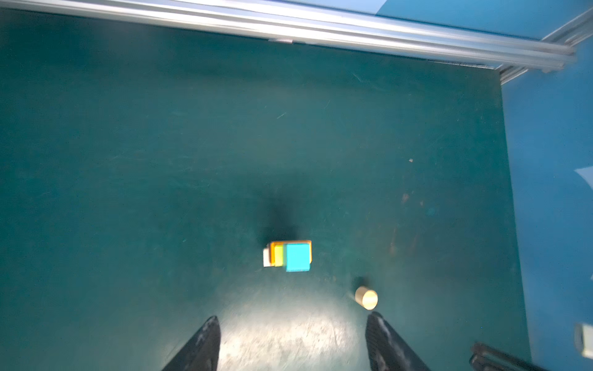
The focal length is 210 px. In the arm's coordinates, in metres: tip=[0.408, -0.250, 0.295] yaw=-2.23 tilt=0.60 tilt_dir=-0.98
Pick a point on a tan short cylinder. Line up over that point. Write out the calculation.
Tan short cylinder: pixel (365, 296)
Spot straight below the gripper: (256, 250)
Error right in the image ≈ 0.194 m
Error up in the image ≈ -0.081 m
Image right, in the arm's axes = (cos(yaw), sin(yaw)) = (cos(-2.23), sin(-2.23)) = (-0.612, -0.790)
Image up, in the arm's axes = (-sin(yaw), cos(yaw)) = (0.790, -0.612)
Move = error right × image right + error up × image up = 0.194 × (-0.612, -0.790) + (-0.081) × (0.790, -0.612) = (-0.183, -0.104) m
New position = tip + move = (0.408, -0.250) + (-0.183, -0.104) = (0.225, -0.354) m
Length of the move = √((-0.183)² + (-0.104)²) = 0.210 m
Lined up to begin with (within 0.02 m)? 0.210 ≥ 0.02, so no
